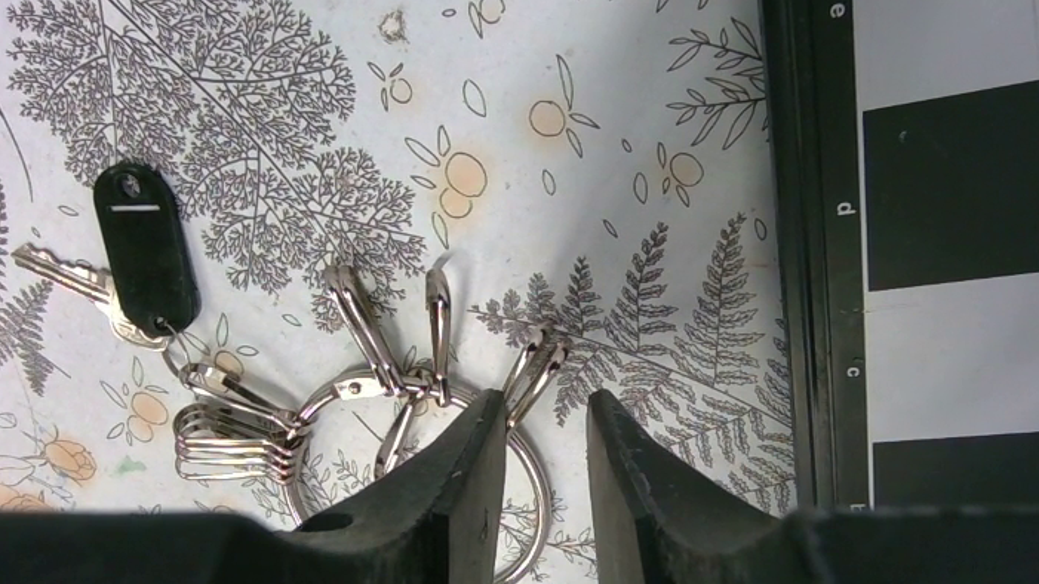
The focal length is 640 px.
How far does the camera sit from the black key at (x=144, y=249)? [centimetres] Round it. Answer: Approximately 18cm.
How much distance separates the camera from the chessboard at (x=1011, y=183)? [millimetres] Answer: Approximately 117mm.
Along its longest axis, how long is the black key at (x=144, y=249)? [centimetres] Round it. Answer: Approximately 5cm.
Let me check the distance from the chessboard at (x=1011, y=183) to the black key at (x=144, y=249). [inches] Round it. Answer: Approximately 8in.
